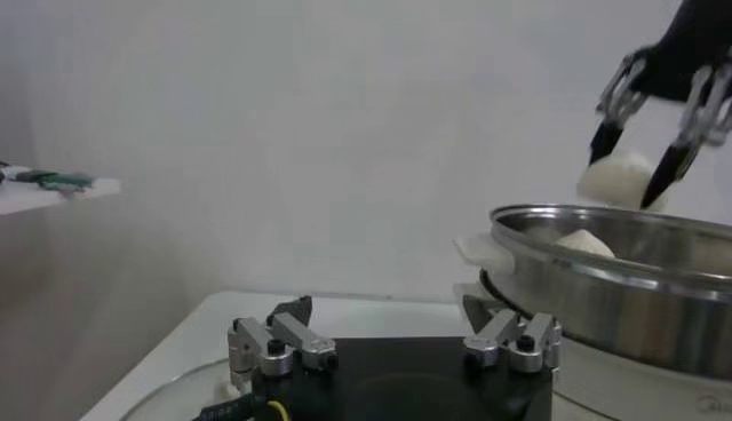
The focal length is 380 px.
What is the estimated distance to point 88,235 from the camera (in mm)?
693

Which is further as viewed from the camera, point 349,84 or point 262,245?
point 262,245

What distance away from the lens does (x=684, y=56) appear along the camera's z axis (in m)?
0.297

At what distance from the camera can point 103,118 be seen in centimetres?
64.9

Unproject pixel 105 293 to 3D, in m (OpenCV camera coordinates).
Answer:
(-0.509, 0.153, 0.717)

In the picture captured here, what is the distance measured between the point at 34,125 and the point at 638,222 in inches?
37.98

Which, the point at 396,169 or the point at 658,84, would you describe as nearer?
the point at 658,84

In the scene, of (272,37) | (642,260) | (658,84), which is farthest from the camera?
(272,37)

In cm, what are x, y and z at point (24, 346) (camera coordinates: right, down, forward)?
(-68.5, 26.1, 74.0)

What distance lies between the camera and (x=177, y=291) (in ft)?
2.348

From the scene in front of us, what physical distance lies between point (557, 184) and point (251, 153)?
0.547 m

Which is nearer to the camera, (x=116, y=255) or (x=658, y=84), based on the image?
(x=658, y=84)

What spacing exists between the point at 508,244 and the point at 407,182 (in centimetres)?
33.6

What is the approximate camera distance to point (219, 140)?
65.6 centimetres

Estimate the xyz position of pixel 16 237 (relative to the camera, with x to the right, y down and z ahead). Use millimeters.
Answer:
(-658, 43, 693)

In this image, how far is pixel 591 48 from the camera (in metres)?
0.620

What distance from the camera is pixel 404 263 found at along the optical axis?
700 millimetres

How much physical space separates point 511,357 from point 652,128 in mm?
687

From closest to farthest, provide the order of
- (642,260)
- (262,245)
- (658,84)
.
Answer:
(658,84), (642,260), (262,245)

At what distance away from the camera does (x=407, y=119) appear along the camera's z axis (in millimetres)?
645

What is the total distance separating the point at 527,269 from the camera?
0.326 metres

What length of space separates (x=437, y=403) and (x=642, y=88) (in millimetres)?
341

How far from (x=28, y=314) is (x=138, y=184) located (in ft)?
1.165
